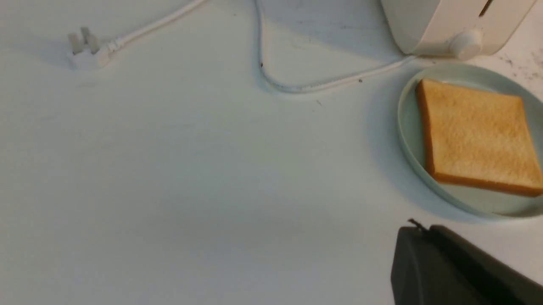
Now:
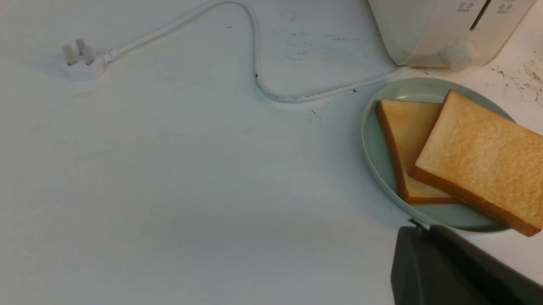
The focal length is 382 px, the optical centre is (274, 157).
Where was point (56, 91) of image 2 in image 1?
[61, 80]
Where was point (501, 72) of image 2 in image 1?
[509, 61]
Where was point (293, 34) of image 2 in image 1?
[299, 22]
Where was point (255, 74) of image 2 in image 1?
[260, 64]
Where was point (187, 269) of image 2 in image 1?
[193, 258]
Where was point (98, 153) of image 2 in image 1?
[104, 142]
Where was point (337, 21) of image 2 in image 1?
[344, 9]
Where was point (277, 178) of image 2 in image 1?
[283, 168]
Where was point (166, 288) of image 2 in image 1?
[172, 277]
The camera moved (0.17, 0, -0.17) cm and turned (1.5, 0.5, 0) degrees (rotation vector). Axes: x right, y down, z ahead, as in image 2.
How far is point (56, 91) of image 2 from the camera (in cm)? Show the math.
Match in image 1: (61, 80)
Lens distortion: small
With the camera's turn undone = (61, 80) rotated by (-1.5, -0.5, 0) degrees = (58, 90)
Parallax in x = 58 − 56 = 2 px, too small to triangulate
Estimated depth ≈ 38.1 cm
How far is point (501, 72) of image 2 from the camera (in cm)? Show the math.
Match in image 1: (509, 61)
Lens distortion: small
With the camera's turn undone = (509, 61) rotated by (-1.5, -0.5, 0) degrees = (503, 72)
Parallax in x = 503 − 501 = 2 px, too small to triangulate
Estimated depth ≈ 50.2 cm
